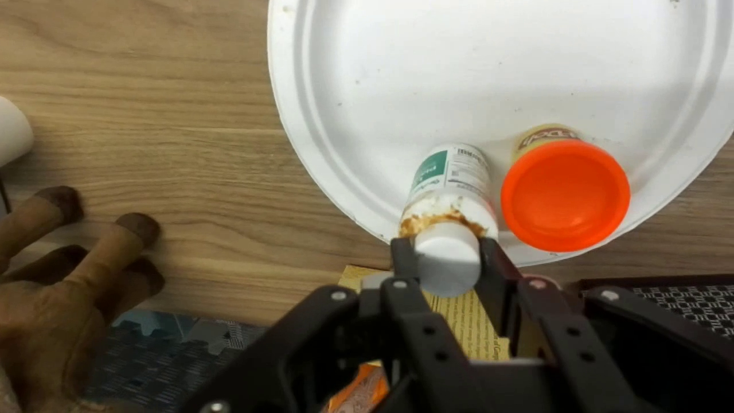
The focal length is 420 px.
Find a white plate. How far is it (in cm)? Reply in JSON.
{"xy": [406, 75], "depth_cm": 22.4}
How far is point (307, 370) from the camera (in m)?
0.098
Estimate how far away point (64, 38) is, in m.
0.264
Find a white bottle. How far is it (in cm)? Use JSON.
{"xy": [449, 217], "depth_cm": 16.9}
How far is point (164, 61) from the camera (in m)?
0.255
